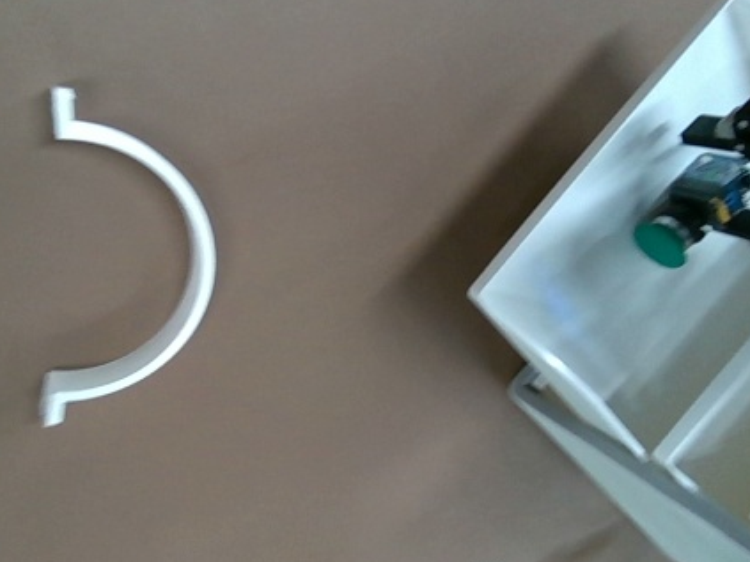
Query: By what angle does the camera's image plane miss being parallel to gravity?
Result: 56°
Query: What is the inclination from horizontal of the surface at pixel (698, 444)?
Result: 18°
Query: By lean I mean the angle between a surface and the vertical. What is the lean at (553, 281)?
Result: 89°
